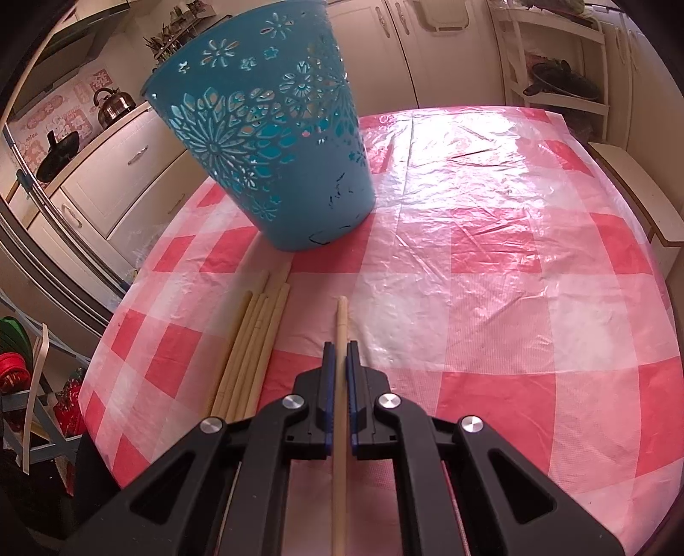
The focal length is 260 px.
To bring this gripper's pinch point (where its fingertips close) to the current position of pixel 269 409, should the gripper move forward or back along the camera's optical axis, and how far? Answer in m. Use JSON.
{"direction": "back", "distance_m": 0.056}

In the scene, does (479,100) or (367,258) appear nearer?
(367,258)

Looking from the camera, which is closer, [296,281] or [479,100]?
[296,281]

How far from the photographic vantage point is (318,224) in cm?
17.1

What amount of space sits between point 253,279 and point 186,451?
5.96 inches

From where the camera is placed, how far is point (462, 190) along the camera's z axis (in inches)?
6.80

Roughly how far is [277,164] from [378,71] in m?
1.003

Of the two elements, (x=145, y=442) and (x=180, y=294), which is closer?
(x=145, y=442)

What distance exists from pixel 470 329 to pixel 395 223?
0.093 metres

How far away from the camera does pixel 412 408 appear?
0.241ft

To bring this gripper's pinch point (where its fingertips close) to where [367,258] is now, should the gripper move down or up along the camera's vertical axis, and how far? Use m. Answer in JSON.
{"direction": "up", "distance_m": 0.054}

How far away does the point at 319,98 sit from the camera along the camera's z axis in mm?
112

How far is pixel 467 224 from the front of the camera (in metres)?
0.152

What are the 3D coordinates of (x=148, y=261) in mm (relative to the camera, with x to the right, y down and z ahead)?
(-262, -34, 286)

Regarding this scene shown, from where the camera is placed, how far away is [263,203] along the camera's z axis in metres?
0.154

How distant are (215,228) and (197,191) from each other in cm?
14.9

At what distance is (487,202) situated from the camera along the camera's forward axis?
0.157 metres

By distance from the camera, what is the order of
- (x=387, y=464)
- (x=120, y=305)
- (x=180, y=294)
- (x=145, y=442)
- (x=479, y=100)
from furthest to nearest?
1. (x=479, y=100)
2. (x=120, y=305)
3. (x=180, y=294)
4. (x=145, y=442)
5. (x=387, y=464)

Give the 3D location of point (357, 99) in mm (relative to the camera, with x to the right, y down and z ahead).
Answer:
(65, -771, 888)

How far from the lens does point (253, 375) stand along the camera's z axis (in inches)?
5.50

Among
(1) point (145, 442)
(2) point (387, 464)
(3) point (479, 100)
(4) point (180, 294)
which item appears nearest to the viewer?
(2) point (387, 464)

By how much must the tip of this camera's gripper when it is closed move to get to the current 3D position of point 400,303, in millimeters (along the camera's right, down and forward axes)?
(30, -27, 8)

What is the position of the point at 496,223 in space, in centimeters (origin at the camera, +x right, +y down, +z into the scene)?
(9.9, -4.0, 14.4)

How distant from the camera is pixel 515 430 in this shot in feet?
0.257

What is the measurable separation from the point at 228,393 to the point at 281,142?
14.4 cm

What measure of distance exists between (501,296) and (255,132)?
0.492ft

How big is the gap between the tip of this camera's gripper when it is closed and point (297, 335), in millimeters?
34
